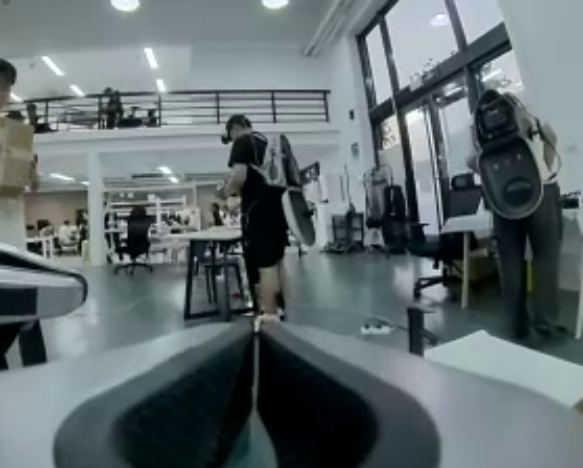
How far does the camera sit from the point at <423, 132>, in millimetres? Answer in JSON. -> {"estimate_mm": 4960}
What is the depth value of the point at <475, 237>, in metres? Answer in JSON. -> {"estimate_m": 2.955}
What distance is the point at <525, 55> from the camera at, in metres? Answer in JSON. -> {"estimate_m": 2.548}
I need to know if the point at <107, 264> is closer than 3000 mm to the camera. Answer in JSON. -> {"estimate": false}
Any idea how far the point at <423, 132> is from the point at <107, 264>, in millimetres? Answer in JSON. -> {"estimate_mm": 6564}
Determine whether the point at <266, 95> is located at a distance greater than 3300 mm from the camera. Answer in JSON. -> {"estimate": true}
